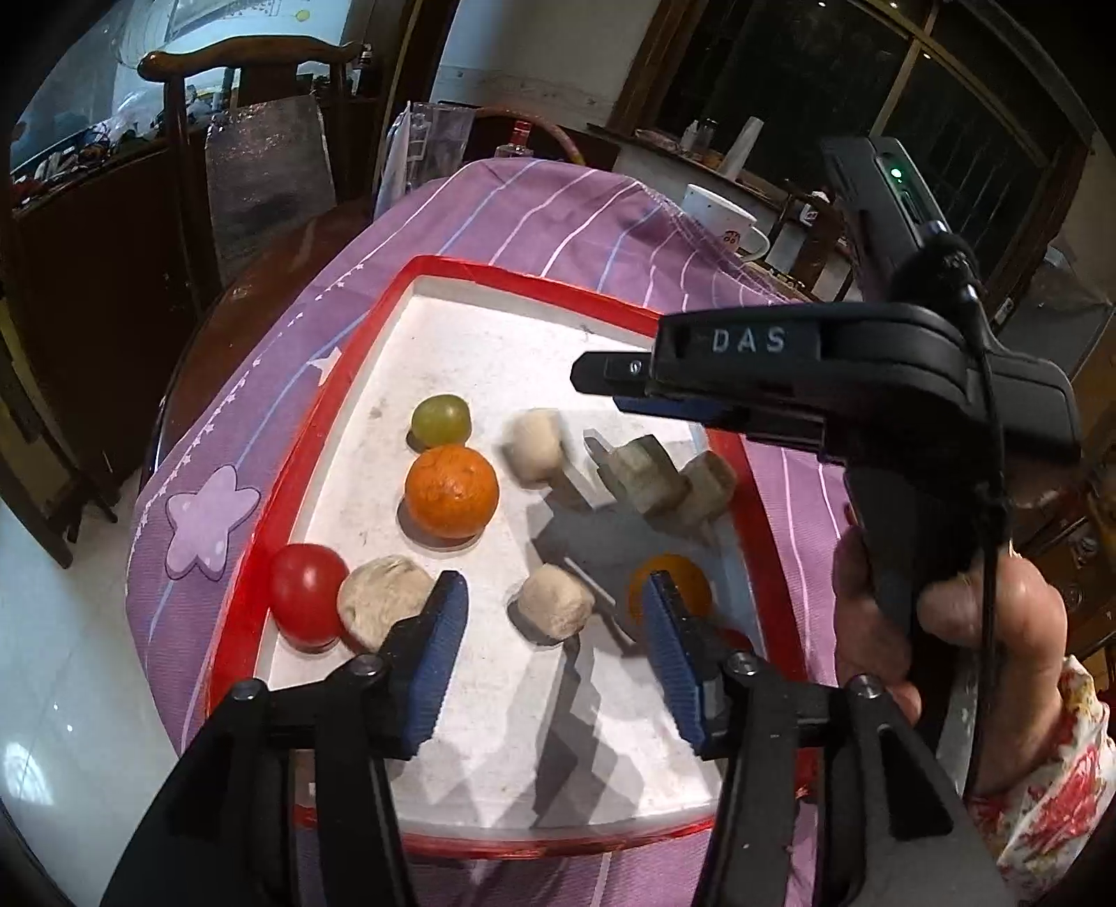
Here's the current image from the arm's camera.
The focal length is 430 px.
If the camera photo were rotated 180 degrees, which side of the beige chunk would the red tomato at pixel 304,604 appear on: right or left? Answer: Right
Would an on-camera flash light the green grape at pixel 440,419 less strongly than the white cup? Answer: No
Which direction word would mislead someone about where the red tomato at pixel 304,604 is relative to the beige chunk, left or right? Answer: Right
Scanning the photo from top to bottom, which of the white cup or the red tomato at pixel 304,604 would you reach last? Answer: The red tomato
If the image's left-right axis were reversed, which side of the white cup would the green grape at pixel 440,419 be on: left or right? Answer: Right
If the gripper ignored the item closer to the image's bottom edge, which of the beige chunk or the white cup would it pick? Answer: The white cup
